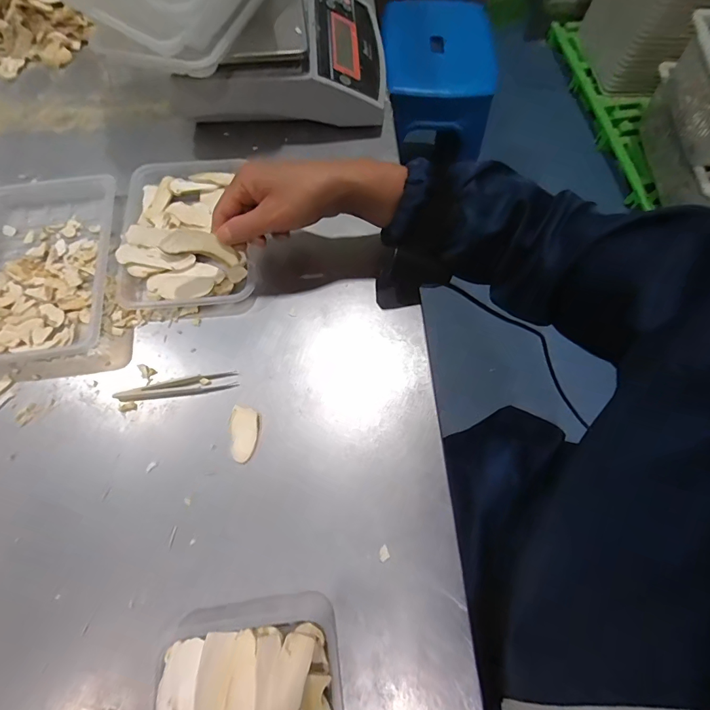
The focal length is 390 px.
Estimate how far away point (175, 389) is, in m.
0.359
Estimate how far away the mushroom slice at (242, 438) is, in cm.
35.6
